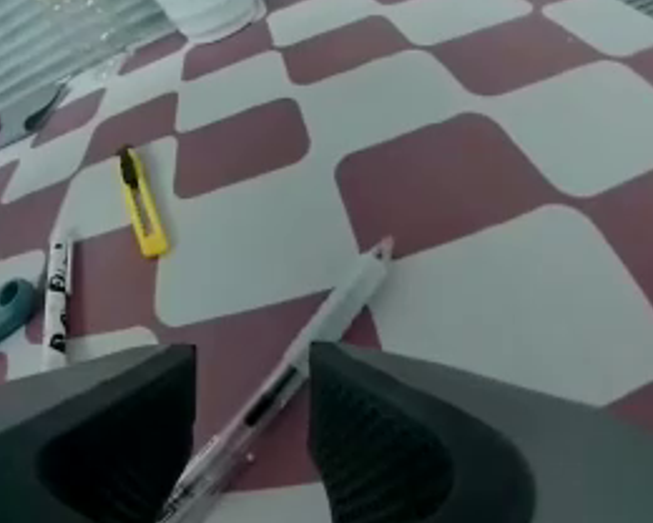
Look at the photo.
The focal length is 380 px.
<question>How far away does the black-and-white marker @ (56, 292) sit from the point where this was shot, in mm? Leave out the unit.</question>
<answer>170</answer>
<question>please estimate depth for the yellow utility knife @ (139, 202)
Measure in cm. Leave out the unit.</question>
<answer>19.7</answer>
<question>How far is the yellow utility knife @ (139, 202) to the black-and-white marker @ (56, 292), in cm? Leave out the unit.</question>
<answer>6.8</answer>
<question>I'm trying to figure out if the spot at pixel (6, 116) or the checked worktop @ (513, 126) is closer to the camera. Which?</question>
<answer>checked worktop @ (513, 126)</answer>
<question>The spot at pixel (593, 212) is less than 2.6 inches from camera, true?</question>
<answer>Nope</answer>
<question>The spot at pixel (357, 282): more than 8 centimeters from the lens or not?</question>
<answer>Yep</answer>
